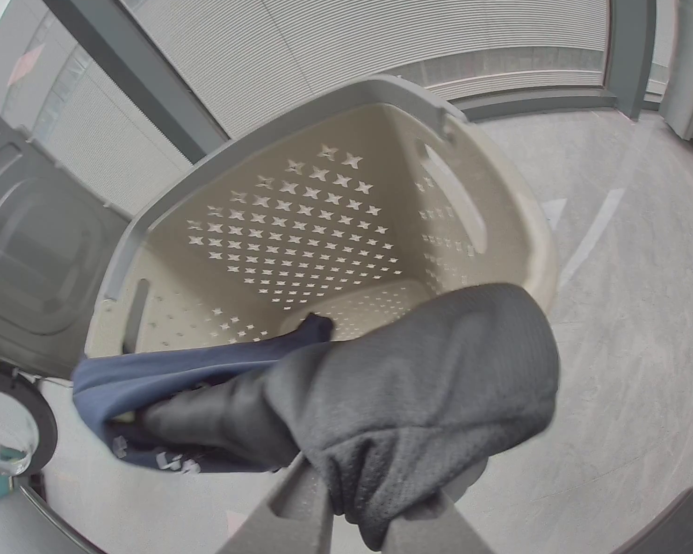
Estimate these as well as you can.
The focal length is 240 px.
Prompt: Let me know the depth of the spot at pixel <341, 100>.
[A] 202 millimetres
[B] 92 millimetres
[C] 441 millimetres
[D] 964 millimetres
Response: A

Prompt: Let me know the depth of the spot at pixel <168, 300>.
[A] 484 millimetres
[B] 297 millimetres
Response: B

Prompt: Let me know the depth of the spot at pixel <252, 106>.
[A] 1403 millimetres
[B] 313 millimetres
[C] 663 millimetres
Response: C

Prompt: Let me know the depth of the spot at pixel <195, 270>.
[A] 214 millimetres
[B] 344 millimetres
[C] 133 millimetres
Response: B

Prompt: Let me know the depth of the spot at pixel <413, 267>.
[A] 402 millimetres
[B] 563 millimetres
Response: A

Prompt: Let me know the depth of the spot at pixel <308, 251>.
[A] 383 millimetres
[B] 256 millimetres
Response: A

